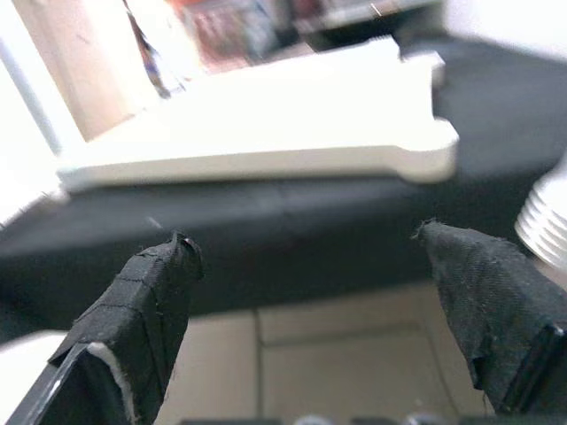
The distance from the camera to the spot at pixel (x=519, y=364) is 7 cm.
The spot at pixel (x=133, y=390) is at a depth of 7 cm.
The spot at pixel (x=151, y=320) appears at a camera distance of 7 cm.
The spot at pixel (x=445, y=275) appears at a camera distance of 9 cm.
